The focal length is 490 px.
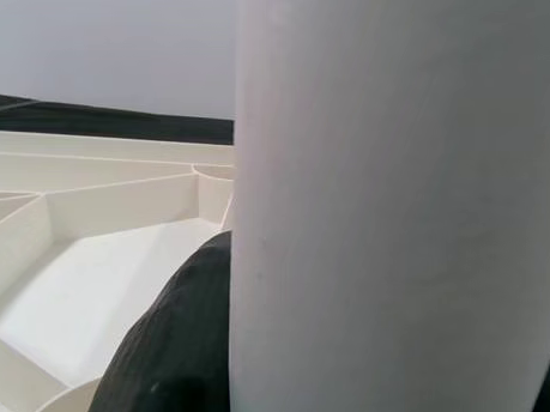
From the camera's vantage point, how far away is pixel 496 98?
42 mm

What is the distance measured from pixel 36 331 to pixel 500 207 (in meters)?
0.21

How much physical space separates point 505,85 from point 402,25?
0.01 meters

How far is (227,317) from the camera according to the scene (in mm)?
63

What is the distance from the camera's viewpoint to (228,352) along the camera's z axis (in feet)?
0.20

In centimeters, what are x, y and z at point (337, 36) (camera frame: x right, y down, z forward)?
(0.6, -1.6, 4.5)

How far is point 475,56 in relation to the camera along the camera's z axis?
0.04m

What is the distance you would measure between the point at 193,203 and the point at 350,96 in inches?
11.37

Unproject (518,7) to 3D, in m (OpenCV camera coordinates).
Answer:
(0.021, -0.017, 0.040)

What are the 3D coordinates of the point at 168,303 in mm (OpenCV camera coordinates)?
(-14, 13, 65)

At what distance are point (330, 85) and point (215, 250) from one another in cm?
3.7

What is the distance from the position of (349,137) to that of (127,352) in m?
0.04

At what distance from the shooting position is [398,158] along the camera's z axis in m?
0.05

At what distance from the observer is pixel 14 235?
0.26m

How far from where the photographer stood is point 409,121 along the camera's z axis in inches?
1.74

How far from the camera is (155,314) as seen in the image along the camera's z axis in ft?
0.21

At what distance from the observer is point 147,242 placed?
0.974 feet
